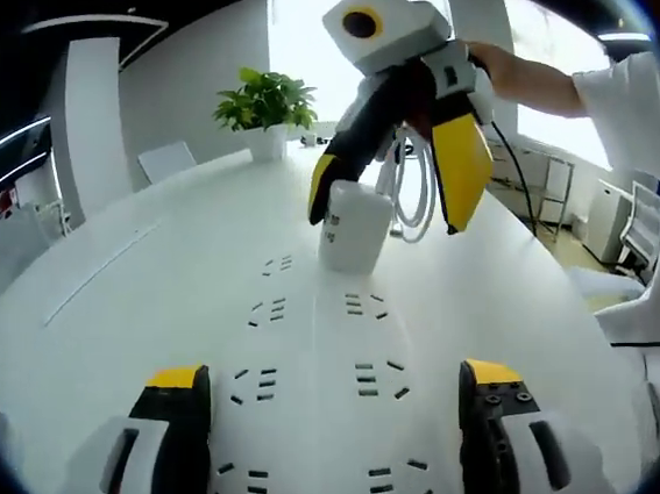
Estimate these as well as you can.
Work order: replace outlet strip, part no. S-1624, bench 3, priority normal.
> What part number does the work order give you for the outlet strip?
S-1624
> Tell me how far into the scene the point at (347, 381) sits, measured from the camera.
About 3.4 inches.
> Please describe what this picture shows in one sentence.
A person's arm is by a black, white and yellow gripper that holds a white block at the far end of a power strip on a white table, with a leafy potted plant behind.
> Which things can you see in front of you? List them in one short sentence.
I can see a white power strip, a white charger-like block, a looped white cable, a potted plant, a white table and another gripper.
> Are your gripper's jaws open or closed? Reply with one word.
Open
